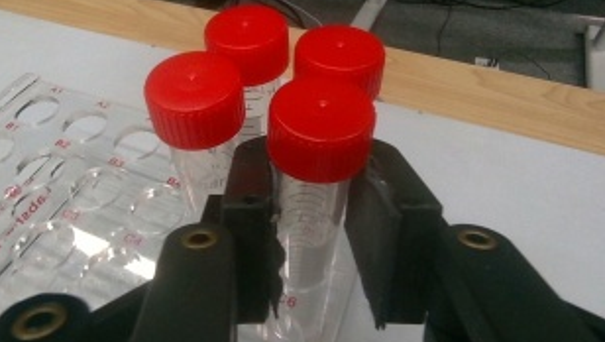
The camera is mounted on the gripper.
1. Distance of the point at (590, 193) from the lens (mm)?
Estimated at 240mm.
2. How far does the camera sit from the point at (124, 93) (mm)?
Roughly 278mm.
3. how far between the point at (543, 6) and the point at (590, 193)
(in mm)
I get 1716mm.
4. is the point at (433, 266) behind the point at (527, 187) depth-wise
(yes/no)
no
